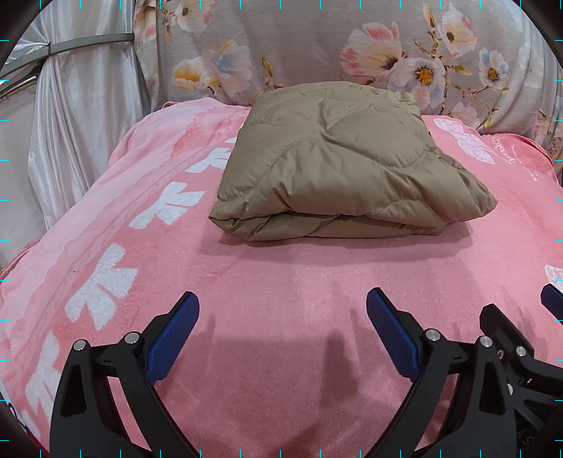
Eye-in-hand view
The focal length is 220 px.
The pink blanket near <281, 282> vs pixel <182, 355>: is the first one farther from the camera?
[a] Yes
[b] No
[a]
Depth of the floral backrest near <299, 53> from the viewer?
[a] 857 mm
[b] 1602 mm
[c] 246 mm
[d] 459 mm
[d]
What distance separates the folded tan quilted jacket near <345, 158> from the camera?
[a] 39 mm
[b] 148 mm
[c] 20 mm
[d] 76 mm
[b]
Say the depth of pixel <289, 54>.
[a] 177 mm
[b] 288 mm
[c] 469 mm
[c]
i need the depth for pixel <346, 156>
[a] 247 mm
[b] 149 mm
[b]
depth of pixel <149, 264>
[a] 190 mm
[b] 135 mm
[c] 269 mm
[a]
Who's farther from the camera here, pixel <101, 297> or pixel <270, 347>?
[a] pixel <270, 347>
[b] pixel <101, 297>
[b]
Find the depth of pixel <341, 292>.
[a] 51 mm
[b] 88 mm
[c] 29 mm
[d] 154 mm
[d]
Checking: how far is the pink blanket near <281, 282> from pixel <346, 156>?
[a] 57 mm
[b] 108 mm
[b]
